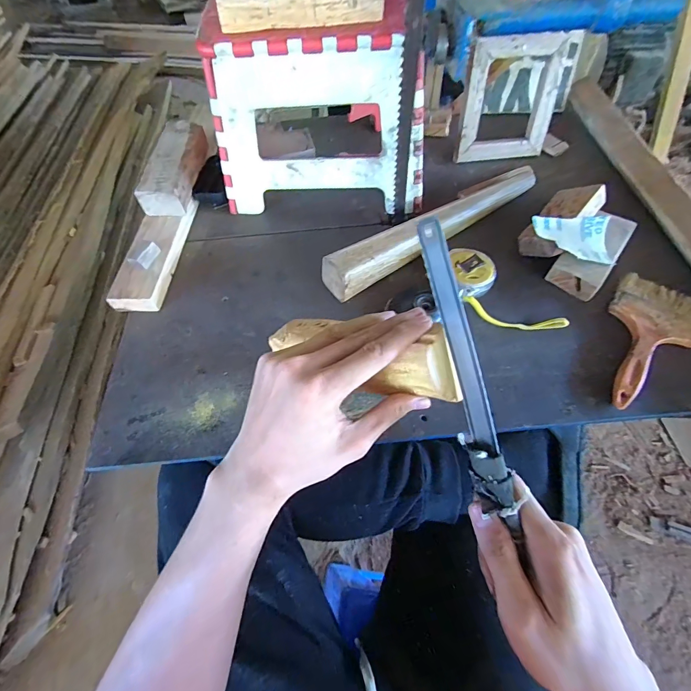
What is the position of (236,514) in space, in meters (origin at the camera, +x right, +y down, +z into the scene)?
(-0.071, 0.109, 0.236)

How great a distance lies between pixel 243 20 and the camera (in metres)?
0.401

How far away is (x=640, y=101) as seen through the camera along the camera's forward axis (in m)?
1.212

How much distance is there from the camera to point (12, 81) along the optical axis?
1.131 meters

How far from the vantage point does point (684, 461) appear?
1064 millimetres

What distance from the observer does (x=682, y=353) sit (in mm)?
415

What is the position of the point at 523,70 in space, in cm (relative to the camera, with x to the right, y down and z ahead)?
(31.5, -48.8, 64.8)

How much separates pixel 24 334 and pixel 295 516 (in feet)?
3.416

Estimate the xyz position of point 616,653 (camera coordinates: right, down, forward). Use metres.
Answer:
(0.157, 0.179, 0.217)

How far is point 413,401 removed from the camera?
258 millimetres

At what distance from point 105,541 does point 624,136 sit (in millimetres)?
1493

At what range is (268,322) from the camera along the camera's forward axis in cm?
45.6

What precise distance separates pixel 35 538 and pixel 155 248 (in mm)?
888

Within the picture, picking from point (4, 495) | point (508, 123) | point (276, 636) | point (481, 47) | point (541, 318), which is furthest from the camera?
point (4, 495)

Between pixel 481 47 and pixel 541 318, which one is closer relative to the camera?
pixel 541 318

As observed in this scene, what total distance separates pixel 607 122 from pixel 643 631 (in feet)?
3.559

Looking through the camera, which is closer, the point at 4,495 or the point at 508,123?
the point at 508,123

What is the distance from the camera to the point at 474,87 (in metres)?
0.542

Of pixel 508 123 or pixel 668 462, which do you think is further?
pixel 668 462

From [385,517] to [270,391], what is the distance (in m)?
0.300

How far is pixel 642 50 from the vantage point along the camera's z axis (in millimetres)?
1158

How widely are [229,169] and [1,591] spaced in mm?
1043

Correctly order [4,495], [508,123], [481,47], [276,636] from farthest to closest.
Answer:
[4,495]
[508,123]
[481,47]
[276,636]
